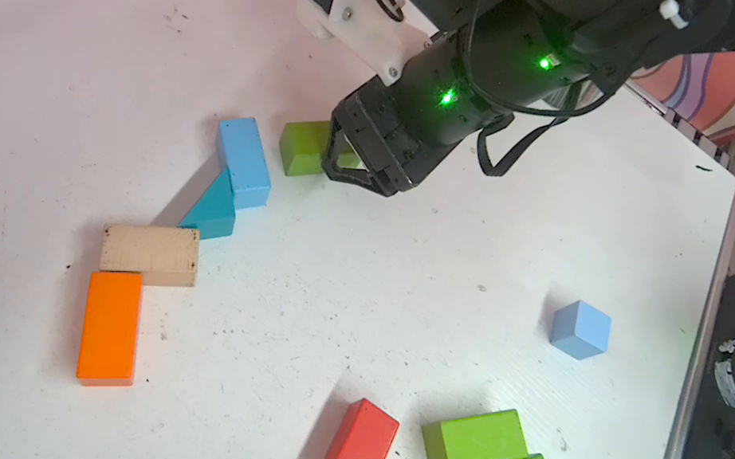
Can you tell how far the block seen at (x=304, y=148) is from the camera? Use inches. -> 15.8
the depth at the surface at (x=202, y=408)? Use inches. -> 13.2
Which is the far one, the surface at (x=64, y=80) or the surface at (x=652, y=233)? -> surface at (x=652, y=233)
